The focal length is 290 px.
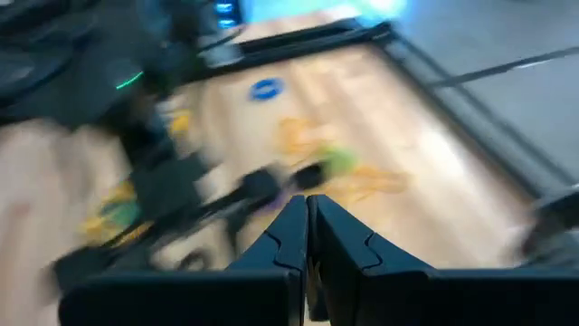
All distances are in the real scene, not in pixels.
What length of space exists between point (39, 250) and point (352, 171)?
414 millimetres

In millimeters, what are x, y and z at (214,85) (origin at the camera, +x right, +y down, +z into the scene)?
(-138, -144, 560)

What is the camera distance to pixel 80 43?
0.190 metres

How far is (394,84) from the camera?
1.792 feet

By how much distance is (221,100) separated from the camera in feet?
1.752

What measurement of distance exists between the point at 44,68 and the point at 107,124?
0.047 meters

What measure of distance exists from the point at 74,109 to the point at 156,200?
8.6cm

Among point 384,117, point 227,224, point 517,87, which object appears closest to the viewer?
point 227,224

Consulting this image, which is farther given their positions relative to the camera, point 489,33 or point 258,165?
point 489,33

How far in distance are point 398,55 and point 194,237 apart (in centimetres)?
49.5

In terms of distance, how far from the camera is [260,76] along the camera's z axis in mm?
575

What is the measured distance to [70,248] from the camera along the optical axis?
362mm

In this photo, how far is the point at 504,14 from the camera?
2.448 meters

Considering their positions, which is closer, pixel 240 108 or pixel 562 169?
pixel 240 108

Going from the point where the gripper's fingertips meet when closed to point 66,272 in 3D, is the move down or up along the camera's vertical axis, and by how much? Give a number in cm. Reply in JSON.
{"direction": "down", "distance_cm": 5.9}

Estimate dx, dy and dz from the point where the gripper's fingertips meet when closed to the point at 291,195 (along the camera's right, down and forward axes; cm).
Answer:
(-0.5, 2.7, 29.1)

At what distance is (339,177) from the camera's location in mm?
415

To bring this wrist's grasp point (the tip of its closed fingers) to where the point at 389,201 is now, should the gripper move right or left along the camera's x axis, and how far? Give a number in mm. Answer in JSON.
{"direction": "right", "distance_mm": 124}

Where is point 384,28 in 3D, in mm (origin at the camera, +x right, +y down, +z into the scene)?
(206, -281, 622)

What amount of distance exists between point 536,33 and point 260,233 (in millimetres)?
2913

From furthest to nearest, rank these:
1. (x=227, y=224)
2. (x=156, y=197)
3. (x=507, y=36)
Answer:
1. (x=507, y=36)
2. (x=227, y=224)
3. (x=156, y=197)

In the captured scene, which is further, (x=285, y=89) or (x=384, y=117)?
(x=285, y=89)

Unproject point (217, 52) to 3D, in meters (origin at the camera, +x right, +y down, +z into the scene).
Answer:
(-0.140, -0.216, 0.588)

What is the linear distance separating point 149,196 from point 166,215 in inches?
0.82

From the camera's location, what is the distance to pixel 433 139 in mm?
458

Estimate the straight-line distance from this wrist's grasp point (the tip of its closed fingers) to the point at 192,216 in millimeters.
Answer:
157

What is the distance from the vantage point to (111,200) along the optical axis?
0.394 m
